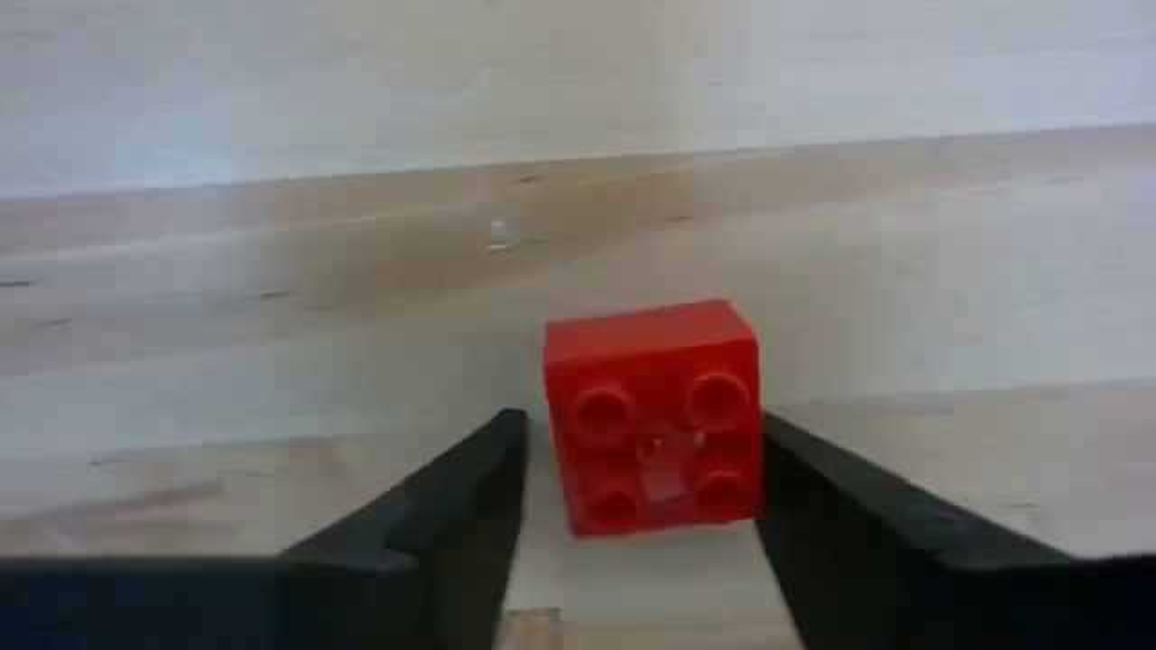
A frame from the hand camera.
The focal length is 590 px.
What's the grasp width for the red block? 3.0cm
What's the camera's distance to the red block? 8.2cm
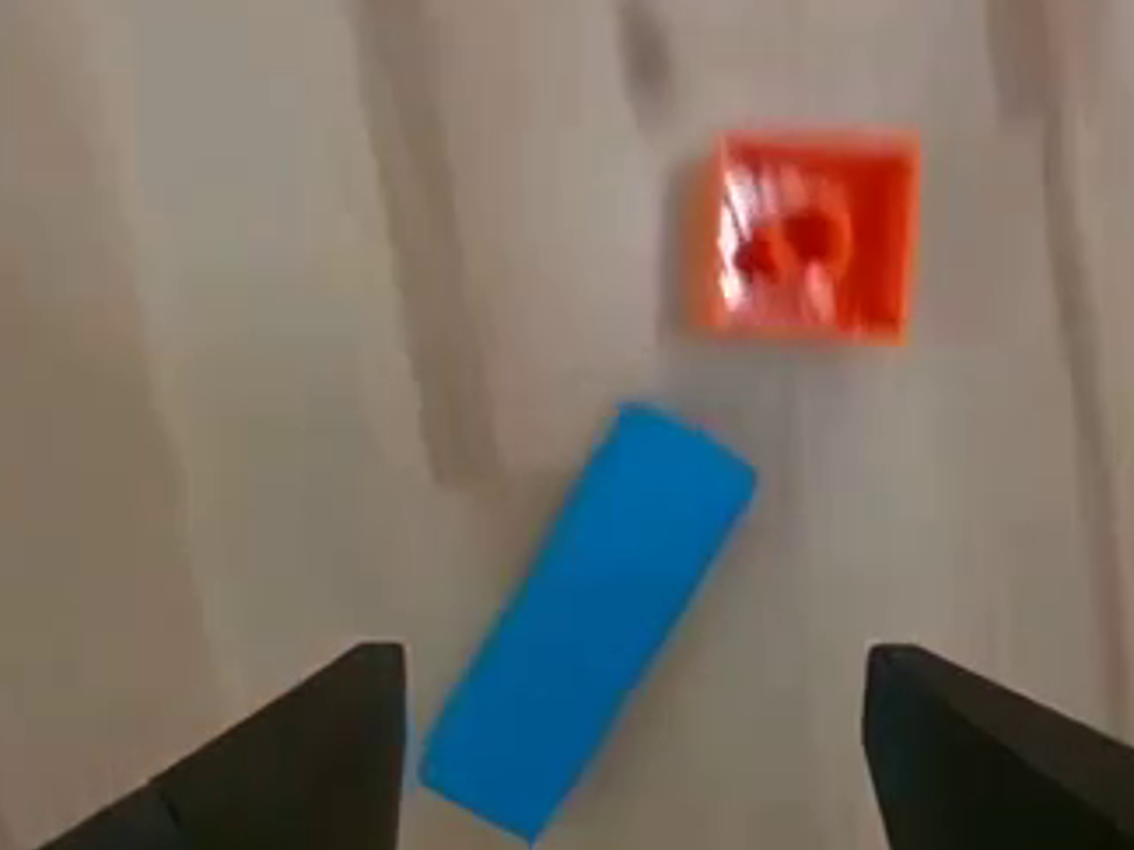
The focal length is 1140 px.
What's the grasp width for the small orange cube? 3.5cm
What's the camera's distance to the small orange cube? 18.4cm
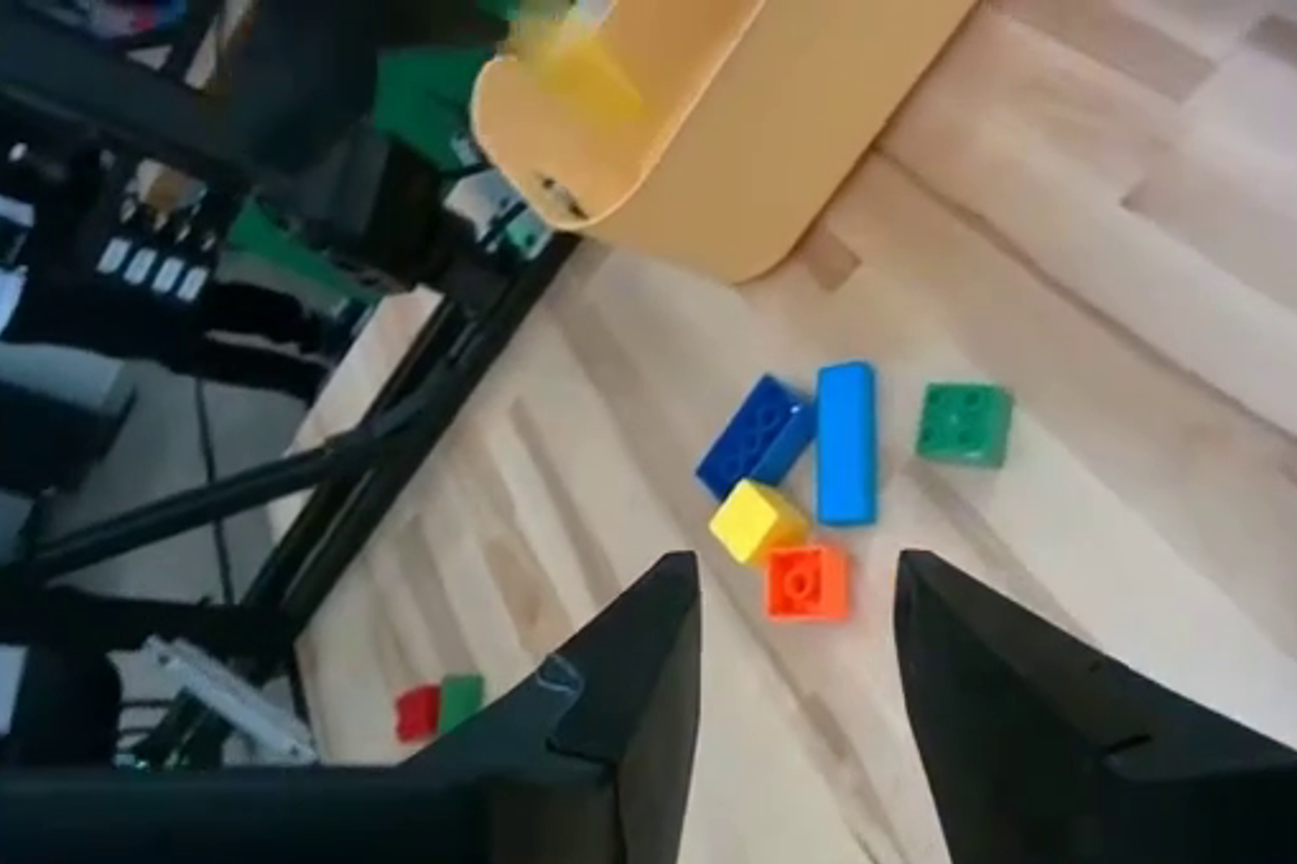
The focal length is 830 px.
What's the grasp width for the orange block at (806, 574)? 3.7cm
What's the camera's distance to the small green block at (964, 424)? 34.3cm
